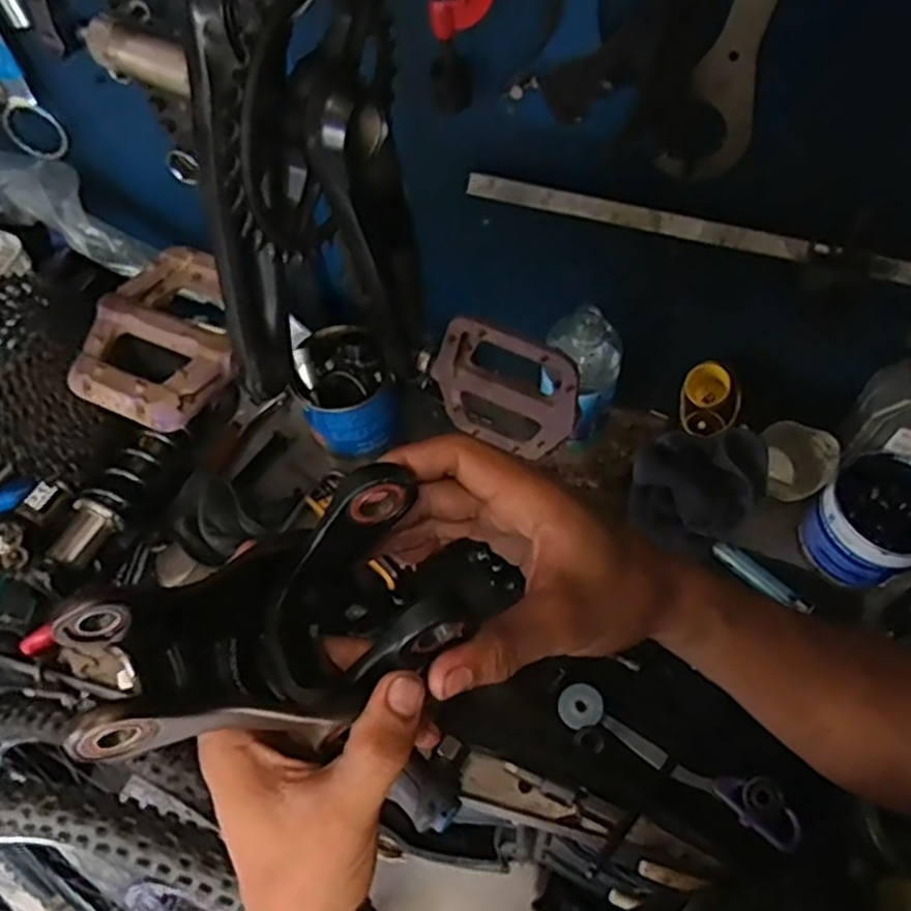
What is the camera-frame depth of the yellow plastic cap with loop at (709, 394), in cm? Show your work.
Opposite edges: (709, 360), (709, 436)
True size across the line of sight ≈ 7.2 cm
Size in the image = 436 − 360 = 76 px
Focal length ≈ 720 px
Depth = focal length × true size / size in the image = 720 × 7.2 / 76 = 68.2 cm
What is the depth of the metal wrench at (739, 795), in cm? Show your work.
Opposite edges: (562, 689), (802, 832)
True size across the line of sight ≈ 22.5 cm
Size in the image = √((802 − 562)² + (832 − 689)²) = 279 px
Depth = focal length × true size / size in the image = 720 × 22.5 / 279 = 58.1 cm
